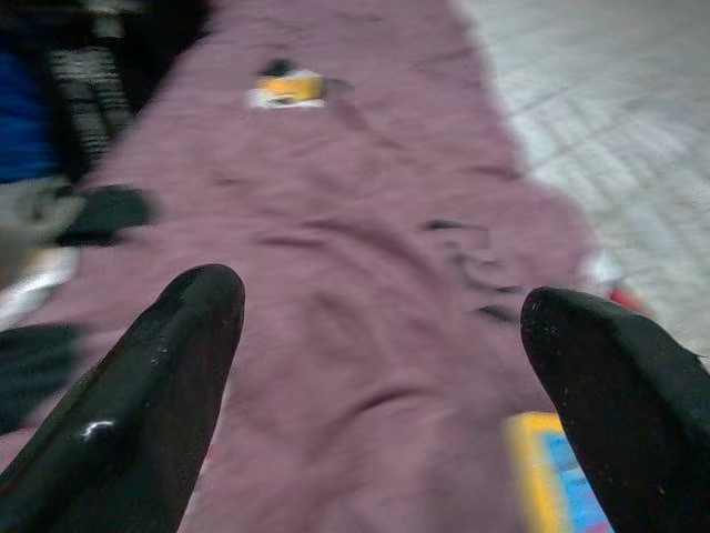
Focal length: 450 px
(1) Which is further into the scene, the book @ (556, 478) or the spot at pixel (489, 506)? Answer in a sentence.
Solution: Of the book @ (556, 478) and the spot at pixel (489, 506), the one with the larger depth is the book @ (556, 478).
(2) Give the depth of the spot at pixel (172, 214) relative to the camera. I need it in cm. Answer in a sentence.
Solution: Looking through the camera, the spot at pixel (172, 214) is about 35.2 centimetres away.
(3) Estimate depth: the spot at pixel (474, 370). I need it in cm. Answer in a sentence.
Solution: From the look of it, the spot at pixel (474, 370) is 20.7 centimetres from the camera.
